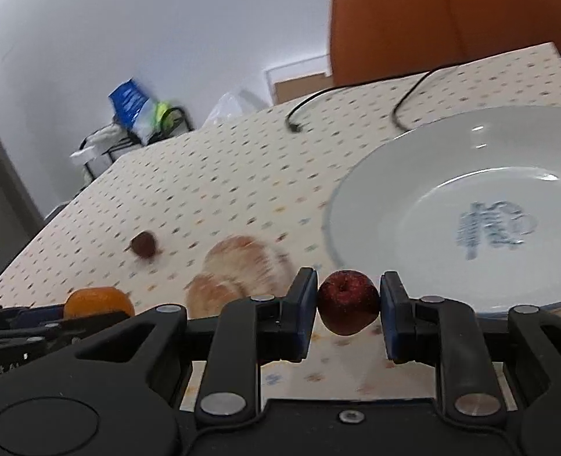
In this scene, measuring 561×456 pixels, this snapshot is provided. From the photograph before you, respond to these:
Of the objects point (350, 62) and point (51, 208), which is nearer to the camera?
point (350, 62)

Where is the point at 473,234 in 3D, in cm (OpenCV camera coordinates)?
(11.5, 0.6, 24.3)

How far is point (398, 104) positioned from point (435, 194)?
19.8cm

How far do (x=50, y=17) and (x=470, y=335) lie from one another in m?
2.523

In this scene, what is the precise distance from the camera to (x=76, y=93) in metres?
2.152

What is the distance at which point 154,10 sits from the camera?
175.6 cm

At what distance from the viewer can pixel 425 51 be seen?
610 millimetres

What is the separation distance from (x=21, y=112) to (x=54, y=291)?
2.566 m

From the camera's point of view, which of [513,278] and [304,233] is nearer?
[513,278]

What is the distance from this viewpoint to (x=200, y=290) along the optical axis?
28.1cm

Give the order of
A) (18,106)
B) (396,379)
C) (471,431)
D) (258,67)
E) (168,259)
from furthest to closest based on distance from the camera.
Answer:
(18,106) → (258,67) → (168,259) → (396,379) → (471,431)

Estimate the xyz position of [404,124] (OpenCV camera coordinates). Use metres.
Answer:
(0.121, -0.102, 0.407)

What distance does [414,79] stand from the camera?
50.6 centimetres

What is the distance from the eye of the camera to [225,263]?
11.93 inches

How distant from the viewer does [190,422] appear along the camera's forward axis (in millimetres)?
59

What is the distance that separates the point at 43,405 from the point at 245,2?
1.848 m

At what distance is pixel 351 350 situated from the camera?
0.218 m
